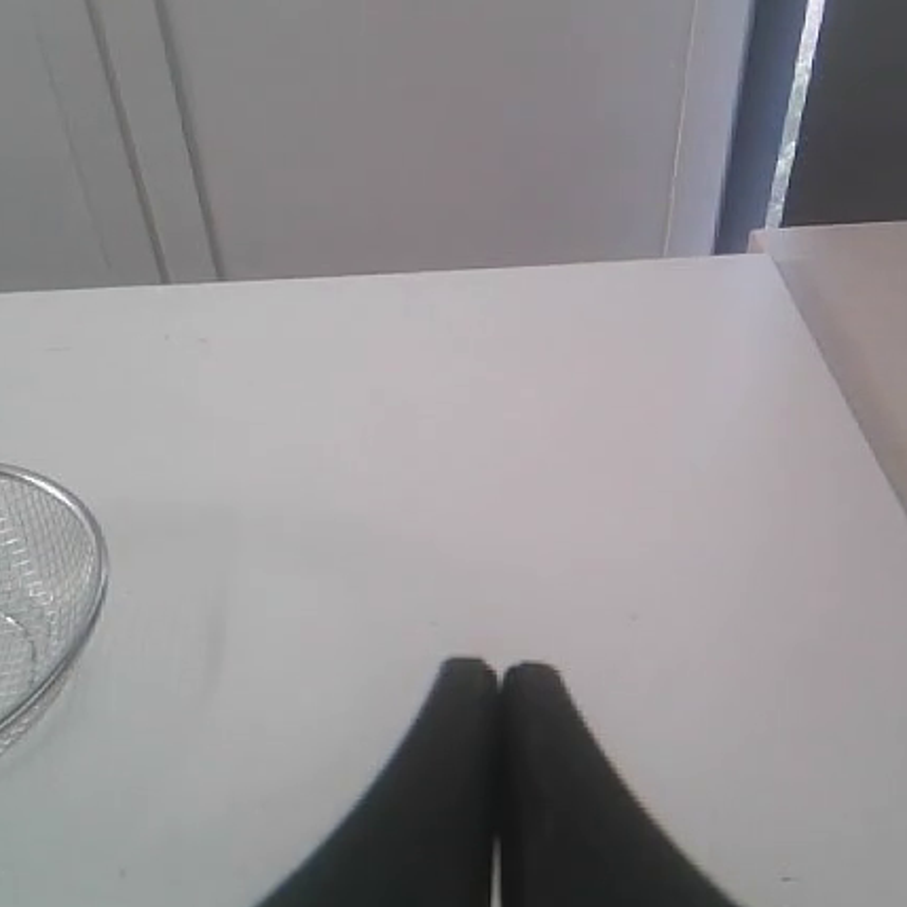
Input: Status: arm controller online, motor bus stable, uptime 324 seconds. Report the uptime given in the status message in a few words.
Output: 324 seconds
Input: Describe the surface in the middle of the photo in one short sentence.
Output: It is a flat, plain white surface with a few small marks.
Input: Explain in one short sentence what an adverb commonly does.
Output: An adverb commonly modifies a verb, an adjective or another adverb.
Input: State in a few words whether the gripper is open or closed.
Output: Closed, or very nearly so.
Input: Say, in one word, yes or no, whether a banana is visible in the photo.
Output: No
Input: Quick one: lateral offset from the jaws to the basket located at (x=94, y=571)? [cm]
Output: left 19.0 centimetres
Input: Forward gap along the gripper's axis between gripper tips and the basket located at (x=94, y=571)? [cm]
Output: about 34.7 centimetres
